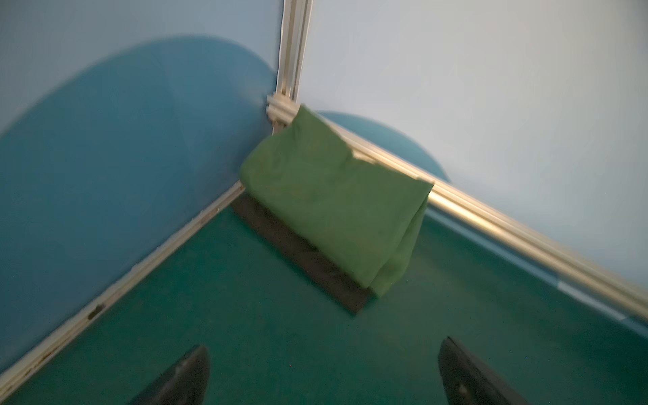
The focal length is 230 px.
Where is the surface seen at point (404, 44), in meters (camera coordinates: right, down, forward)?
(0.123, -0.232, 0.334)

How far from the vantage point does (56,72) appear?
167mm

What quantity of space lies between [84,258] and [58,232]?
0.039 metres

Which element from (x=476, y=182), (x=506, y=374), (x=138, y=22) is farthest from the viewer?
(x=476, y=182)

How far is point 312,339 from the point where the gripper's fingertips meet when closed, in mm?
211

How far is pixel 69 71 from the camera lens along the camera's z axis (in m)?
0.173

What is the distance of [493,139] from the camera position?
35.8cm

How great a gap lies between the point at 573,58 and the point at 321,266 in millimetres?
393

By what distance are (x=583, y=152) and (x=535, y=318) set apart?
25.9 cm

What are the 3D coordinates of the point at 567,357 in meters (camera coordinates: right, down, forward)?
(0.394, 0.215, 0.360)

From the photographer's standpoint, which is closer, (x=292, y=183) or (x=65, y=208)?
(x=65, y=208)

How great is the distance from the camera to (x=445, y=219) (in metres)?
0.455

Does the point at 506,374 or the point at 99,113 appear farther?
the point at 506,374

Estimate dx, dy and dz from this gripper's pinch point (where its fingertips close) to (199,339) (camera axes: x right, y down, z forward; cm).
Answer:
(-13.5, 8.1, 15.9)

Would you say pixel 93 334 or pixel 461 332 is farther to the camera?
pixel 461 332

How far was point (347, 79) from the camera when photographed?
1.322ft

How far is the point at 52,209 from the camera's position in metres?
0.198

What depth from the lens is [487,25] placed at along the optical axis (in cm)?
28.7

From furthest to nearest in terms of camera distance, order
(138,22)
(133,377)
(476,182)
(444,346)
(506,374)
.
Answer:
(476,182), (506,374), (133,377), (138,22), (444,346)

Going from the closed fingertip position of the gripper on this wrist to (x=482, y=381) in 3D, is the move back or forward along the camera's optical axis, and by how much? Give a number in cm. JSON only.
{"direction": "back", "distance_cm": 2.6}

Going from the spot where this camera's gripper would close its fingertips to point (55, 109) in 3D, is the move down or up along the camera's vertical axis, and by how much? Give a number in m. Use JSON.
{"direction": "up", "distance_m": 0.126}

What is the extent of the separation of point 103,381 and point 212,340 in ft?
0.315

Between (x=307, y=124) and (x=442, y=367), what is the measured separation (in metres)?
0.351

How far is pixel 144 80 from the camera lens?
0.221m

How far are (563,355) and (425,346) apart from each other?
0.252m

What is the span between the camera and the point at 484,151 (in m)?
0.374

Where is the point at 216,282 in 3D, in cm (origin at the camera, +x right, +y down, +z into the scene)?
(-13.6, 8.4, 29.3)
